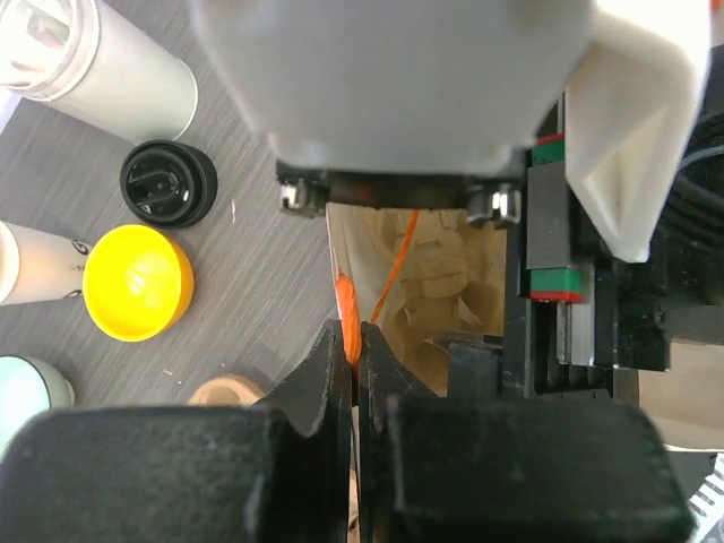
range pixel (x=236, y=460) to pixel (x=179, y=183) (cm) = 45.0
depth reading for pixel (x=610, y=199) (cm) = 8.3
pixel (x=55, y=152) distance from viewpoint (cm) = 52.4
range to pixel (x=179, y=183) (cm) = 43.5
